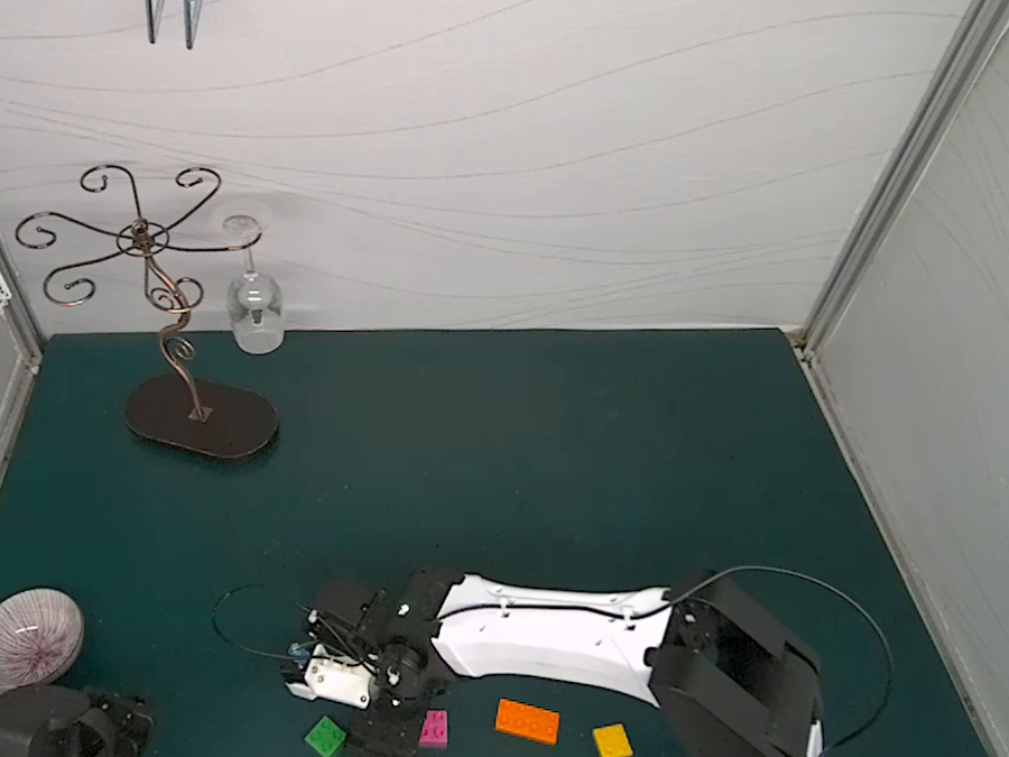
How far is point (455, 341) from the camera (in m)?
1.25
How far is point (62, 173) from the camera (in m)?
1.01
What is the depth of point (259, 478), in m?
1.09
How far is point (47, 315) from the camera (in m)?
1.24
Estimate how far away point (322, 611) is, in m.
0.70
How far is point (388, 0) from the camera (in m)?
0.88
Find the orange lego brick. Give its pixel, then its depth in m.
(538, 726), 0.864 m
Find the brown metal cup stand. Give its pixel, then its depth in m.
(216, 416), 1.122 m
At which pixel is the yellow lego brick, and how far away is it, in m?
(612, 740), 0.855 m
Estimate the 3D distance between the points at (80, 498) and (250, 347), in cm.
29.7
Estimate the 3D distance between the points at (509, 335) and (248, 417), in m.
0.41
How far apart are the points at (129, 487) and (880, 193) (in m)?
1.05
